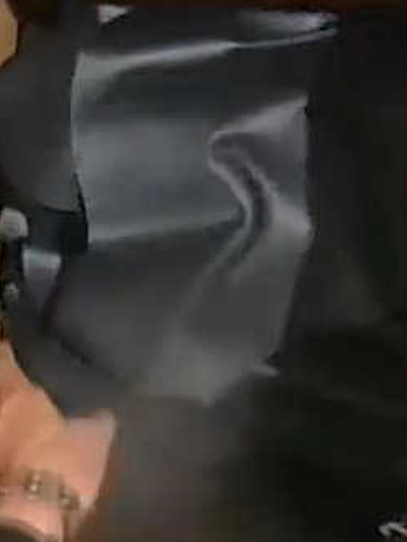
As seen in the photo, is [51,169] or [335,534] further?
[335,534]

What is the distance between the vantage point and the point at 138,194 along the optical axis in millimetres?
634

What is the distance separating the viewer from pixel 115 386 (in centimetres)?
63.2

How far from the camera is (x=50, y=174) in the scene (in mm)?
577

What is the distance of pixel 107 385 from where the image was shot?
2.100 feet

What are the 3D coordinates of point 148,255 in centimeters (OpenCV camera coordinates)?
(-3.8, -1.1, 62.4)

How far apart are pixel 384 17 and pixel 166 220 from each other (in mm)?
197

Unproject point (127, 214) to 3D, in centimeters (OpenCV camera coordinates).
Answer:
(-5.3, -3.9, 63.0)

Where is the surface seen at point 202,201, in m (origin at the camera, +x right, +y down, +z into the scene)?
(-0.001, -0.048, 0.629)

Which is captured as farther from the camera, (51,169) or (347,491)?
(347,491)

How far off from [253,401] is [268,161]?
162 mm

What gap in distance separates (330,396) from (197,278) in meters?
0.12

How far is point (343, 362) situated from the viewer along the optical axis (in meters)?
0.65

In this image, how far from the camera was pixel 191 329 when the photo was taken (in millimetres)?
633

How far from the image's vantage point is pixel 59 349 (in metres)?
0.64

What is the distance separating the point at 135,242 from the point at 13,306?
10.6 centimetres

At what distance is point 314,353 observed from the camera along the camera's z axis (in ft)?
2.10

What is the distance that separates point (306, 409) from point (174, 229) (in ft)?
0.49

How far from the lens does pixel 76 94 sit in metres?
0.61

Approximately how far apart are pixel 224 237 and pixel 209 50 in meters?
0.13
